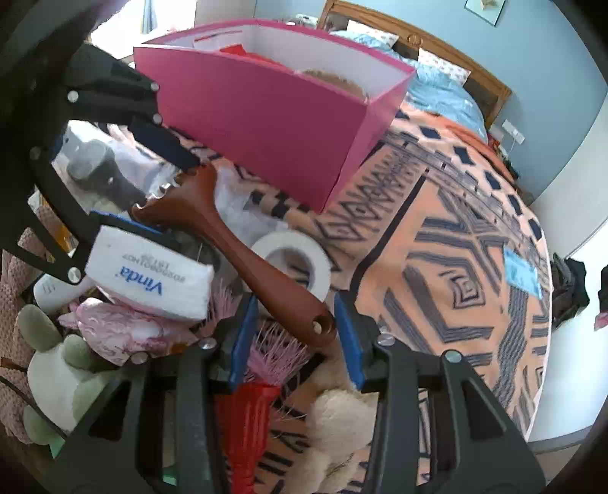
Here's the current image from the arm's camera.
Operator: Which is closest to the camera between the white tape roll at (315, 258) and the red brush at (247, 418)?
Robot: the red brush
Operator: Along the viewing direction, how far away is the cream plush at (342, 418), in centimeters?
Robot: approximately 9.3 cm
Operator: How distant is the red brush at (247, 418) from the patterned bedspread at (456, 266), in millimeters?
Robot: approximately 226 mm
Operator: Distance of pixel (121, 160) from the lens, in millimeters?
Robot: approximately 140 mm
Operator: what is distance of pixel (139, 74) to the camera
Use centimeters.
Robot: approximately 10.1 cm
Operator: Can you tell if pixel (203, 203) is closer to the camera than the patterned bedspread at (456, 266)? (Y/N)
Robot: Y
